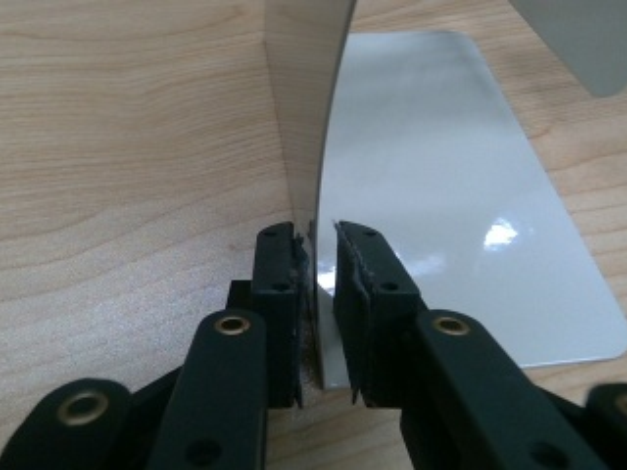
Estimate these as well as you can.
Tell me the distance from the camera to the point at 247,237.
Roughly 12.0 cm.
distance from the point at 157,122 to the point at 112,91?
It's about 2.3 cm.
Is the point at 549,271 less than 8 cm out from the lens?
No
I want to know how far the point at 51,34 is from the camera.
It's 15.5 cm away.
closer one? the point at 112,91 / the point at 49,216
The point at 49,216 is closer to the camera.
is the point at 598,153 closer than 30 cm to the camera
Yes
Range to the point at 157,122?
Close to 13.9 cm.
